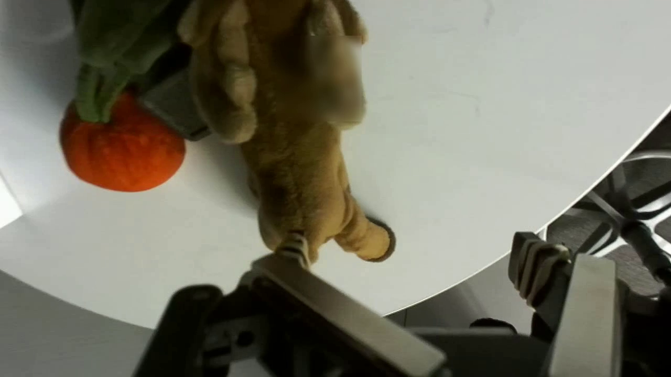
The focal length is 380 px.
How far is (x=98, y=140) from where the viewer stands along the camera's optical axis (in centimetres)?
26.4

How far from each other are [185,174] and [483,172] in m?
0.25

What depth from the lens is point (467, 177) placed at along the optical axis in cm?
26.8

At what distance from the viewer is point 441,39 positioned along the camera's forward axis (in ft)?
0.75

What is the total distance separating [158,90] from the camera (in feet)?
0.85

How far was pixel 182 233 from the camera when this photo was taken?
1.261 feet

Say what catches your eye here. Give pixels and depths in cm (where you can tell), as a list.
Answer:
- orange pumpkin (124,155): 26.9 cm
- brown plush animal (299,157)

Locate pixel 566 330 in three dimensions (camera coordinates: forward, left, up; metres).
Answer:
(0.086, -0.051, -0.031)

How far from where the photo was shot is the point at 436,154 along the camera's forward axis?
10.41 inches

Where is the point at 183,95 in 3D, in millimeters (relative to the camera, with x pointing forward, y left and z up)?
(261, 104, 65)

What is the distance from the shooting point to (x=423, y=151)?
10.46 inches

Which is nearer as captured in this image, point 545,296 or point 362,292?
point 545,296

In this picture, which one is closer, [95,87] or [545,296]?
[545,296]

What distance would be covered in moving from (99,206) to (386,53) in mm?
334

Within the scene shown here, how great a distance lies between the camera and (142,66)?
0.829 feet

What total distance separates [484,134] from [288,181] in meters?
0.13

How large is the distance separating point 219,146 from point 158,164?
51mm
